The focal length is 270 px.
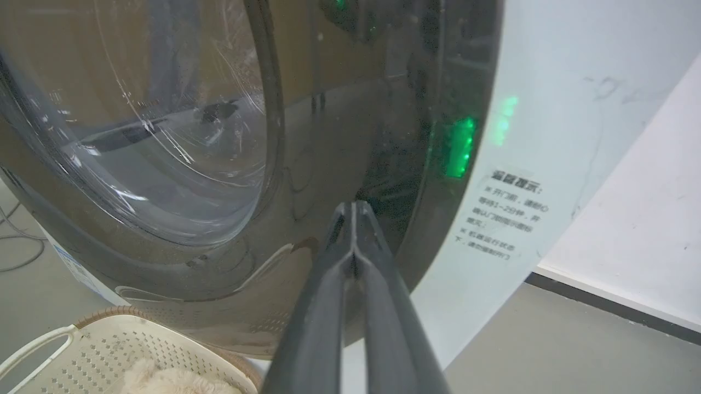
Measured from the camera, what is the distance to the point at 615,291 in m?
0.675

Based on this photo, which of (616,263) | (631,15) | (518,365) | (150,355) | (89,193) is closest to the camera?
(631,15)

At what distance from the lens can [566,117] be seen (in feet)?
0.311

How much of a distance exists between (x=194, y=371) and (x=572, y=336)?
83.7 centimetres

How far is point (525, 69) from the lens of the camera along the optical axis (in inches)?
3.56

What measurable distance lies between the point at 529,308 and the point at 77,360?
0.923 meters

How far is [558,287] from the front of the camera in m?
0.714

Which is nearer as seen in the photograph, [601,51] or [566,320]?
[601,51]

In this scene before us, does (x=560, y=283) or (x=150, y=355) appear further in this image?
(x=560, y=283)

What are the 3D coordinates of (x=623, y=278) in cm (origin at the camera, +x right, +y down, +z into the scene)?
(70.6, 21.3, 65.1)

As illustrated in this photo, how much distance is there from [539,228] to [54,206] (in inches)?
15.95

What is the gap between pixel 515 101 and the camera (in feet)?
0.312

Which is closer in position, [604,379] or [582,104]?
[582,104]

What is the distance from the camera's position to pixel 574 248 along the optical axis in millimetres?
650

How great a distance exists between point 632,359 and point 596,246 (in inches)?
12.11

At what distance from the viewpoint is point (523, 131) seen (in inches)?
3.91

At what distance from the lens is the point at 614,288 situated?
2.205 feet

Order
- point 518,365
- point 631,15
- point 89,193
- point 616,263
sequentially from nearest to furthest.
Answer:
point 631,15
point 89,193
point 518,365
point 616,263

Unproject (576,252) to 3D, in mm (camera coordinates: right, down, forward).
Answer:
(574, 143, 653)

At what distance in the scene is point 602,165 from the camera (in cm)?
9.8

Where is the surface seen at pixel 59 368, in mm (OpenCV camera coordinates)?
(-373, 223, 317)

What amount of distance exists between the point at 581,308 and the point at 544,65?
3.103 ft

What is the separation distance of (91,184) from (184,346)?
222 mm
